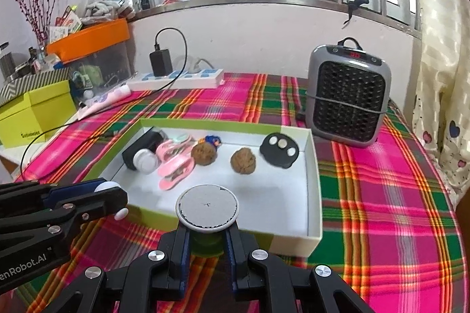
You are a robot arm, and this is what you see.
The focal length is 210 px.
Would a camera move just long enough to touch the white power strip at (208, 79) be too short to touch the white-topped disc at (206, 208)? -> No
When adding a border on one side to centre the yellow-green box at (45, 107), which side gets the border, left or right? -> Left
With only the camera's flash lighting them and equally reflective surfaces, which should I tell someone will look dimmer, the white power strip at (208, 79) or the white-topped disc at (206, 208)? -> The white power strip
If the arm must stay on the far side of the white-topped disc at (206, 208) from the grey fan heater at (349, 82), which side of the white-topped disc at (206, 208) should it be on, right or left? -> Left
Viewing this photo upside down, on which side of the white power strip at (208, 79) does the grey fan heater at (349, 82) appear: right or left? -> Left
